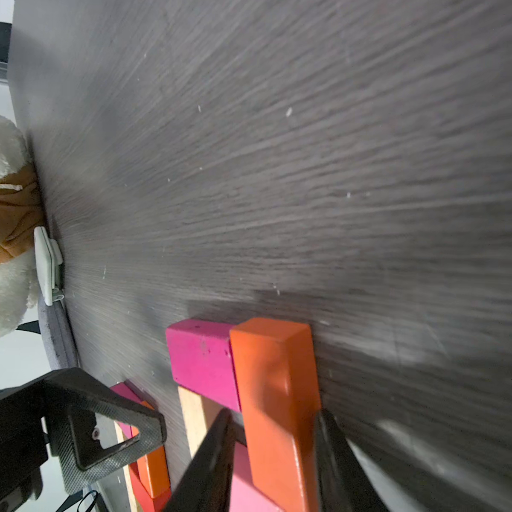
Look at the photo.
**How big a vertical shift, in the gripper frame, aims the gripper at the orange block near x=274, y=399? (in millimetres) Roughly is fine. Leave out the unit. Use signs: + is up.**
+7

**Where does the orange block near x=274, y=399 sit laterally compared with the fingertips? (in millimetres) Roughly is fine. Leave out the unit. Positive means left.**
+2

